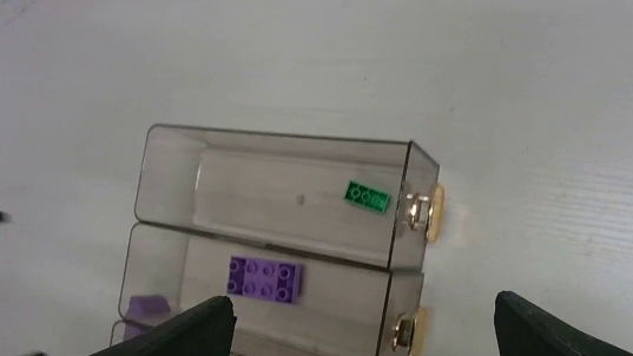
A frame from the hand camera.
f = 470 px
Query: Suppose the purple brick located at (150, 308) gets carried past the purple lego located at (265, 279) to its far side. Would it go left or right across the image?
A. right B. left
Result: A
Query: Moving the purple brick located at (150, 308) which way, right or left, would make it less off-centre in the picture?
A. left B. right
Result: B
Query: Would sliding the dark green lego located at (366, 197) rightward in the image start closing the horizontal gap to the purple lego located at (265, 279)?
A. no B. yes
Result: A
Query: If y grows downward from the top of the photo, does the dark green lego located at (366, 197) have a bigger y than the purple brick located at (150, 308)?
A. no B. yes
Result: A
